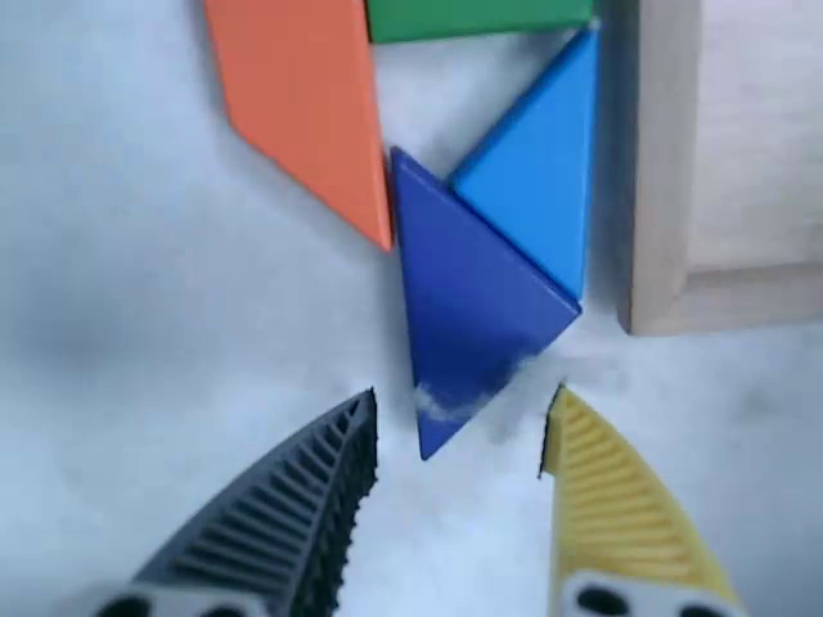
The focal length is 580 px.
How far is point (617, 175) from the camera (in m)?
0.113
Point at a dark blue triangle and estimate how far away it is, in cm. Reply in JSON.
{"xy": [470, 302], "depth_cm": 11.4}
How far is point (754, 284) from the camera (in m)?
0.116
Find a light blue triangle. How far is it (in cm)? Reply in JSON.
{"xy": [540, 180], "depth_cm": 10.5}
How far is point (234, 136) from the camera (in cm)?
11.1
